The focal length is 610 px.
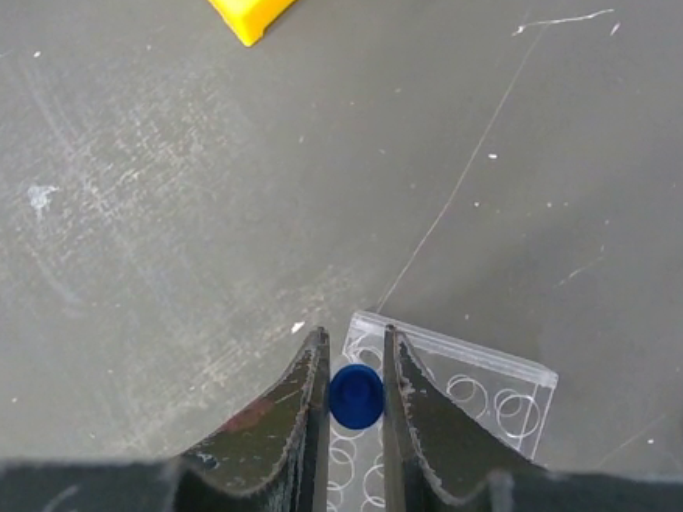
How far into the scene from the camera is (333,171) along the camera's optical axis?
0.256 metres

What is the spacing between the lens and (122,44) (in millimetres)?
273

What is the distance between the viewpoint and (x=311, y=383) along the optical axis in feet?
0.352

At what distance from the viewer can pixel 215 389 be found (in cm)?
25.9

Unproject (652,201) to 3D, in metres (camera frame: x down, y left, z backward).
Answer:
(-0.022, -0.125, -0.237)

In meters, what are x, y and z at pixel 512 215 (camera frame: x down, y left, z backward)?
(-0.016, -0.070, -0.245)

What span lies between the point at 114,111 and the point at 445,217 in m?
0.151

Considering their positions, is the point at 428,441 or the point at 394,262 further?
the point at 394,262

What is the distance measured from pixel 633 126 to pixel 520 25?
6.2cm

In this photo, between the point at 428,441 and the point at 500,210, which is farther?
the point at 500,210

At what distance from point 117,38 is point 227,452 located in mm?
244

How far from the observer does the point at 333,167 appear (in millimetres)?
256

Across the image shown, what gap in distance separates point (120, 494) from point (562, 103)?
0.808 feet

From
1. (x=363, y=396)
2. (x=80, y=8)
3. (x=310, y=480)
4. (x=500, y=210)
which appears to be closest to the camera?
(x=310, y=480)

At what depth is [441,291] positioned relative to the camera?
0.247 metres

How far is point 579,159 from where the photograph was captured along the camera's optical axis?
24.2 cm

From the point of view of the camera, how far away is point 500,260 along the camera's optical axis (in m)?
0.245

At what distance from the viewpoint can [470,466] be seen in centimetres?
7.1

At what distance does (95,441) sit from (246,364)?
0.243 feet

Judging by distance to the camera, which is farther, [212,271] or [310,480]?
[212,271]

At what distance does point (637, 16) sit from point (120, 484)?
27.1 cm

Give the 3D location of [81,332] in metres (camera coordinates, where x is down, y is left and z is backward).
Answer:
(0.033, 0.112, -0.268)

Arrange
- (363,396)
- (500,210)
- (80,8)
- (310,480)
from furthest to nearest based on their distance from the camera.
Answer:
(80,8) > (500,210) > (363,396) > (310,480)
